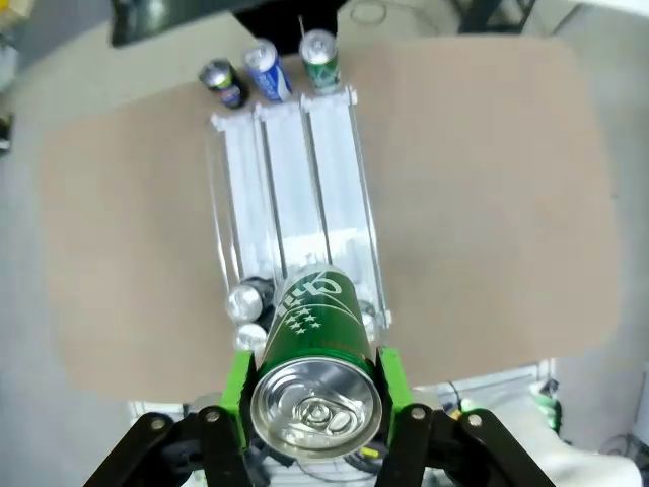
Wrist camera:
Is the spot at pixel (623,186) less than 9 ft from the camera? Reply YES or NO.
YES

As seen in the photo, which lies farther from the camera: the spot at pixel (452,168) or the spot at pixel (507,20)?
the spot at pixel (507,20)

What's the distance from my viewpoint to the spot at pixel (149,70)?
5.0 ft

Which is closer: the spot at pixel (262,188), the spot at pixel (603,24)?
the spot at pixel (262,188)

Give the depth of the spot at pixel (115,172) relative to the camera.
2.1 ft

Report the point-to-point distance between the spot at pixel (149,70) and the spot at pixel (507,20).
5.7 ft

